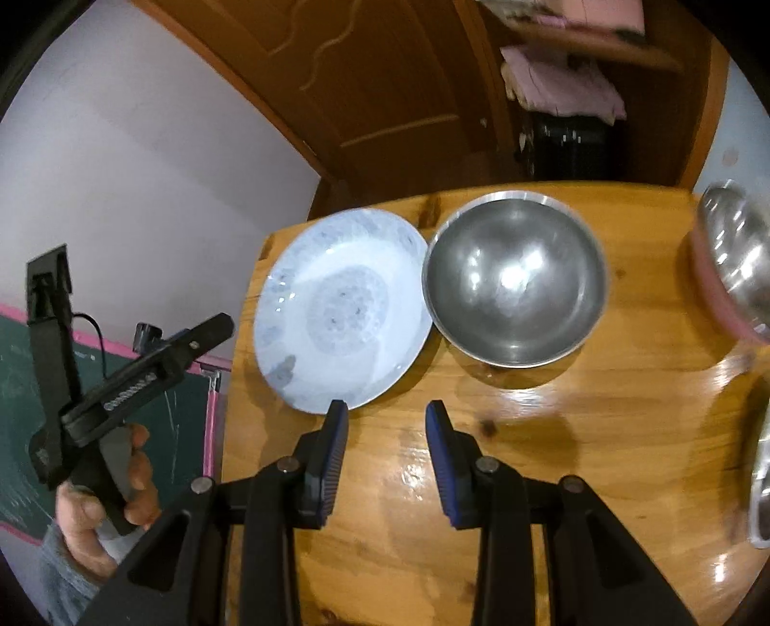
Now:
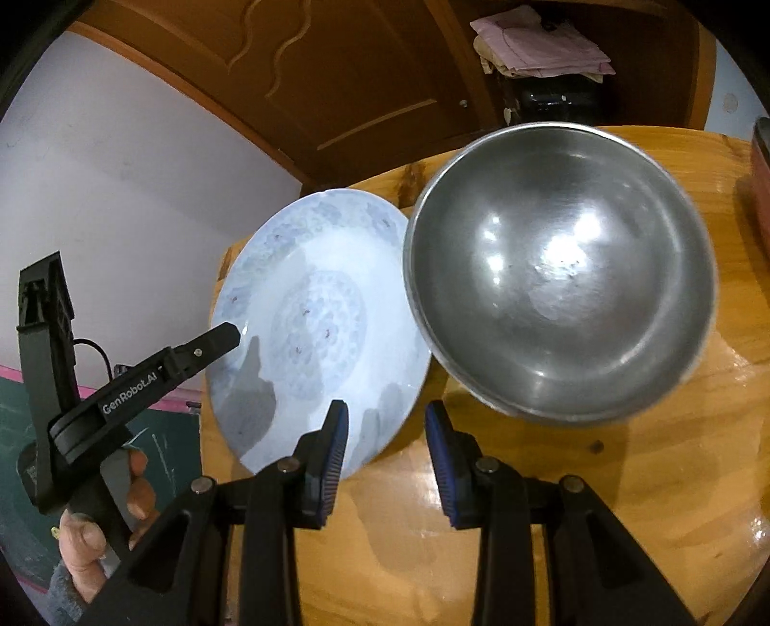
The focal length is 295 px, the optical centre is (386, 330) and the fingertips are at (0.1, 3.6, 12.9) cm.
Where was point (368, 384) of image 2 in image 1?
[384, 347]
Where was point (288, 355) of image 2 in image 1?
[324, 324]
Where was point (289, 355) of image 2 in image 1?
[326, 323]
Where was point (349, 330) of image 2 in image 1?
[375, 310]
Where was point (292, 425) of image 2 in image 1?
[325, 375]
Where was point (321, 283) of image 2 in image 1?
[356, 275]
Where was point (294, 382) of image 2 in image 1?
[328, 343]
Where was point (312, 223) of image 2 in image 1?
[354, 230]
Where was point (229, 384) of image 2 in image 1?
[273, 341]
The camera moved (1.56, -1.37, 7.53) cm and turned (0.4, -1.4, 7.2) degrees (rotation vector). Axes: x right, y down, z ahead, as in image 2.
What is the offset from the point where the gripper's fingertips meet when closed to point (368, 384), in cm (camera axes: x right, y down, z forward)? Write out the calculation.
In image 1: (384, 347)
Lens distortion: small
Corrected for the turn = (384, 347) rotated by (-0.4, 1.4, -7.2) degrees = (393, 349)
Shift in y = 349 - 384 = -35 px
Pixels from centre = 349 - 330 = 19 px
Depth = (focal length · move down - pixels from centre · move ahead) / shift = (295 · (-1.37) - 19 · 7.53) / (-35) = (-404.15 - 143.07) / (-35) = -547.22 / (-35) = 15.6 cm
Right of the camera = (x - centre x) · depth / focal length = (368 - 386) · 15.6 / 295 = -1.0 cm
Down from the camera = (y - centre y) · depth / focal length = (384 - 330) · 15.6 / 295 = 2.9 cm
From the fingertips = (right, down, depth) - fingertips = (-1.0, 2.9, 15.6) - (0.1, 3.6, 12.9) = (-1.1, -0.7, 2.7) cm
If I closed now, would that point be between the fingertips? no
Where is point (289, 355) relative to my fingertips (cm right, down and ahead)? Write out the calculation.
In image 1: (326, 323)
Lens distortion: small
Corrected for the turn = (326, 323) rotated by (-0.4, 1.4, -7.2) degrees = (333, 332)
Shift in x = 333 - 289 = 44 px
Pixels from centre = 333 - 386 = -53 px
Depth = (focal length · move right - pixels from centre · move ahead) / shift = (295 · 1.56 - (-53) · 7.53) / 44 = (460.2 - (-399.09)) / 44 = 859.29 / 44 = 19.5 cm
Right of the camera ≈ -6.7 cm
Down from the camera ≈ 1.7 cm
From the fingertips = (right, down, depth) - fingertips = (-6.7, 1.7, 19.5) - (0.1, 3.6, 12.9) = (-6.8, -1.9, 6.6) cm
If I closed now, would that point be between the fingertips? no
